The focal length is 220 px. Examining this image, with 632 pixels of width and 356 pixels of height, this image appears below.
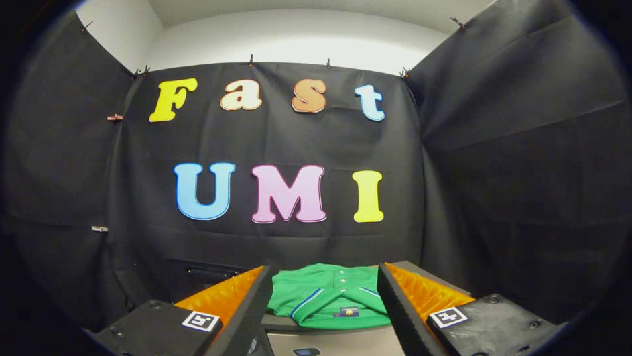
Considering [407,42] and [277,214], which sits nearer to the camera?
[277,214]

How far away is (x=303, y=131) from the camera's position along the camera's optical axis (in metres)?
1.145

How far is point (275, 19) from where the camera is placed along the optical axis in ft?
4.420

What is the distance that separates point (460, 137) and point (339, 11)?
1765 mm

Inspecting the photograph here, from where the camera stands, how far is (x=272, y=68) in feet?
3.945

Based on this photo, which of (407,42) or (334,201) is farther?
(407,42)

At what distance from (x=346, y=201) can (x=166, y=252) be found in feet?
3.224

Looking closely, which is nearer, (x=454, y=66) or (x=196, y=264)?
(x=196, y=264)

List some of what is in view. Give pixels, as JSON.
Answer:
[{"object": "folded shirt", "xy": [329, 304]}]

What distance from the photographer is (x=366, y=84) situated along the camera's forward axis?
4.178 feet

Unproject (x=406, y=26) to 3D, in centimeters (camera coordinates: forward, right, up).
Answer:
(155.0, 88.9, 175.1)

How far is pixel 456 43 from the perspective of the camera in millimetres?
688

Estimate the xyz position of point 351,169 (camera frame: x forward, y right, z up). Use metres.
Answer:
(1.133, 0.185, 0.048)

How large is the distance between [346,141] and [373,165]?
0.205 meters

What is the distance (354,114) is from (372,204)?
59.6 cm

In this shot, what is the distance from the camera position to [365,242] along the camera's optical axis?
104.6 centimetres

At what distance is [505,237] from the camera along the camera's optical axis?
1.890ft

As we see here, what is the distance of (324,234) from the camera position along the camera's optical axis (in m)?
1.036
